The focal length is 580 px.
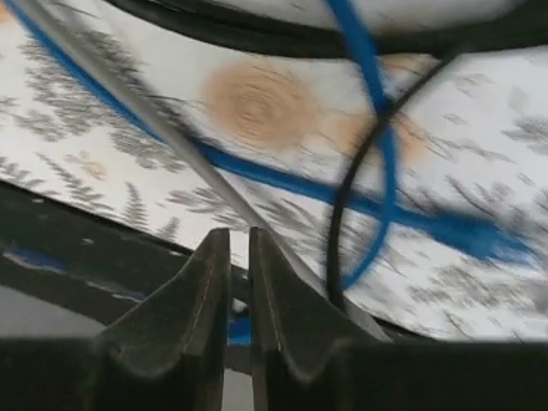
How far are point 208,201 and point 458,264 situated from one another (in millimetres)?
109

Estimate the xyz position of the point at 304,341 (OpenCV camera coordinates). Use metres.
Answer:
(0.004, 0.018, 0.081)

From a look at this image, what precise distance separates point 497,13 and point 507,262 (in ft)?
0.38

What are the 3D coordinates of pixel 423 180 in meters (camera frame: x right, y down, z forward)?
(0.053, -0.009, 0.211)

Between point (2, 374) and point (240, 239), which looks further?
point (240, 239)

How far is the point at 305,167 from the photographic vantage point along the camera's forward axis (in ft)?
0.72

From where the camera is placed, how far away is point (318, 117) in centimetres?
19.8

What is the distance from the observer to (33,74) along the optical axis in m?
0.21

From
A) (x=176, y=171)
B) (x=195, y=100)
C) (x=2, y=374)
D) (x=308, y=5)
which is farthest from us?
(x=176, y=171)

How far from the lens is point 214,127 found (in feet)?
0.70

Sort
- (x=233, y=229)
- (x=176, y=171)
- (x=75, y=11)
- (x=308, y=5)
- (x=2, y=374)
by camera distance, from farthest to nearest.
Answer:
(x=233, y=229)
(x=176, y=171)
(x=75, y=11)
(x=308, y=5)
(x=2, y=374)

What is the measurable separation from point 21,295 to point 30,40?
0.24 metres

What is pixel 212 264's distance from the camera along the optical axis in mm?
122

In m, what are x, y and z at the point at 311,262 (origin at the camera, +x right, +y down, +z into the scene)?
(0.017, 0.026, 0.271)

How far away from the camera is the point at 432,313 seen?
0.920 ft

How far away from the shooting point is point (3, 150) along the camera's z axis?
0.852 feet

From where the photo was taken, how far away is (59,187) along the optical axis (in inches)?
10.77

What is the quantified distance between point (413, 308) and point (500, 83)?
140 millimetres

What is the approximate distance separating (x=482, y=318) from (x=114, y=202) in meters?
0.18

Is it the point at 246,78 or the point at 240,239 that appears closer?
the point at 246,78

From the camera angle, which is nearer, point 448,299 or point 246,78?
point 246,78

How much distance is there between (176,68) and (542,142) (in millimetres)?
122

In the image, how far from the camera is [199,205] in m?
0.26
